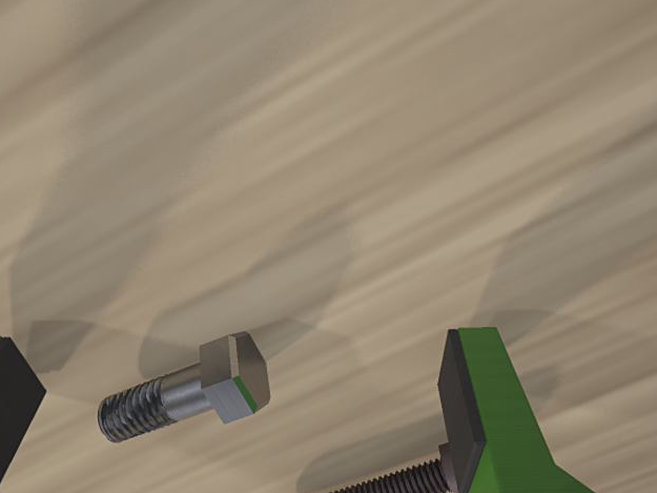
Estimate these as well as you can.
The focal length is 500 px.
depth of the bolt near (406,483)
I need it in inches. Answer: It's roughly 4.4 in from the lens.
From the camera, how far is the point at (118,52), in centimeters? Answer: Somewhere near 8.3 cm.
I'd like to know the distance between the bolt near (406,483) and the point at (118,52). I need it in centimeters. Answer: My estimate is 10.4 cm.
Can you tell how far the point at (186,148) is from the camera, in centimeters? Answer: Estimated at 8.9 cm.
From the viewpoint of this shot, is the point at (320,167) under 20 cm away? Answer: Yes.
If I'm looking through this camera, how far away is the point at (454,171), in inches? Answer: 3.6 in or so.
